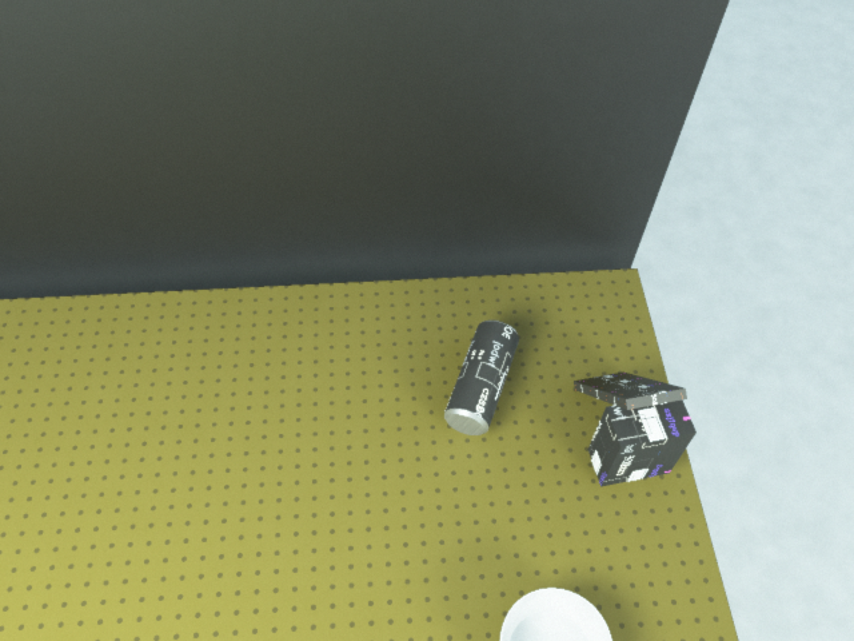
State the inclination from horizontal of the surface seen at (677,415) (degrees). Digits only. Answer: 0
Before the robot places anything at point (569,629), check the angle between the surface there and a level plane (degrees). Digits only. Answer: 1
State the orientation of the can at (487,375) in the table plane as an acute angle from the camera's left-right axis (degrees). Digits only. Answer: 71
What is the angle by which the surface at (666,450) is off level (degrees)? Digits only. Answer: 90
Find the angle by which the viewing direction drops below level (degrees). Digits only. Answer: 56
